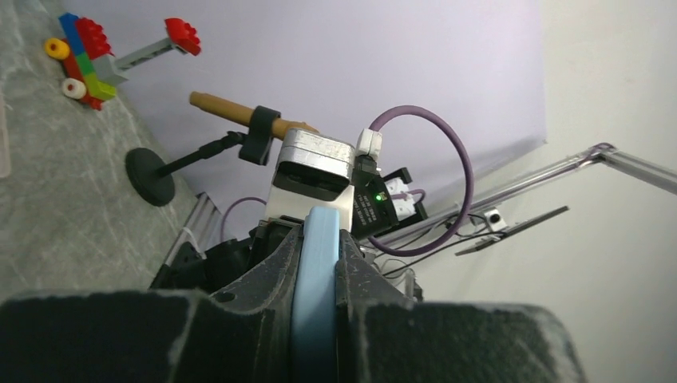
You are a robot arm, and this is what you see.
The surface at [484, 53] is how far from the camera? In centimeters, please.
78.5 centimeters
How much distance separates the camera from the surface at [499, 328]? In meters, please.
0.032 meters
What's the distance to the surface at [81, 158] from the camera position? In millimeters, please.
475 millimeters
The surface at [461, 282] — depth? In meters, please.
1.241 meters
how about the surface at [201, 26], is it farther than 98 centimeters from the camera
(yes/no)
no
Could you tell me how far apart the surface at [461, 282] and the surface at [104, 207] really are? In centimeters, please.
112.6 centimeters
